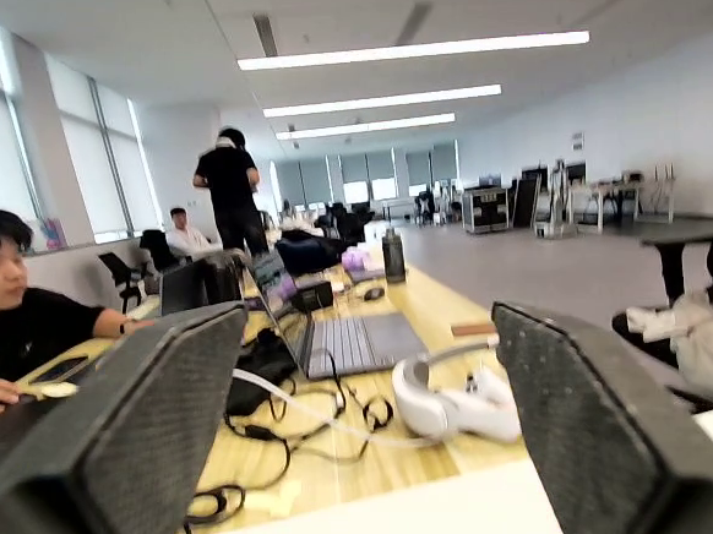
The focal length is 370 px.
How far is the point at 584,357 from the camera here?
6.3 cm

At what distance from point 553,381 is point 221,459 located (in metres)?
0.534

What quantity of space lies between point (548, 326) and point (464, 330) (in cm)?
79.3

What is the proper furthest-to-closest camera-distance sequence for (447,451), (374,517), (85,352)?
1. (85,352)
2. (447,451)
3. (374,517)

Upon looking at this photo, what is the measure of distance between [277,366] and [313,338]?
0.514 ft

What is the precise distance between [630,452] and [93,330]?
142.1 cm

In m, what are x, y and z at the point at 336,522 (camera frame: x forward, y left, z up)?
(0.356, 0.020, -0.253)

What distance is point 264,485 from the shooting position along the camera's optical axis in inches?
17.00

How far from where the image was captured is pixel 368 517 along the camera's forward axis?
1.166 feet

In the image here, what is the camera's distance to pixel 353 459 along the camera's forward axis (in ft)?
1.495

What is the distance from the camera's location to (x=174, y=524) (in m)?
0.068

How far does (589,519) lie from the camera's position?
0.058 meters

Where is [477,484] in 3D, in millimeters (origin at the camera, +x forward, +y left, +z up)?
(378, -128, -230)

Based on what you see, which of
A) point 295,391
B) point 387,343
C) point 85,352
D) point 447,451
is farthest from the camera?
point 85,352

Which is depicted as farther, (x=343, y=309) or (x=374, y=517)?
(x=343, y=309)

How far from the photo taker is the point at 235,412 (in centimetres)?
59.4

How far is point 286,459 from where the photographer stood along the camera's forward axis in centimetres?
47.6

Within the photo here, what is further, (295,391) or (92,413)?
(295,391)

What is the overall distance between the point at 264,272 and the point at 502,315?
64.3 centimetres

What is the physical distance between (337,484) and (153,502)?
0.415m

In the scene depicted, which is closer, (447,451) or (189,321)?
(189,321)

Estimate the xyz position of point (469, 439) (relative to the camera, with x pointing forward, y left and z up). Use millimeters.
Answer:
(458, -145, -220)

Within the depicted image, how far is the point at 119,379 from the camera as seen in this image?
0.203 feet
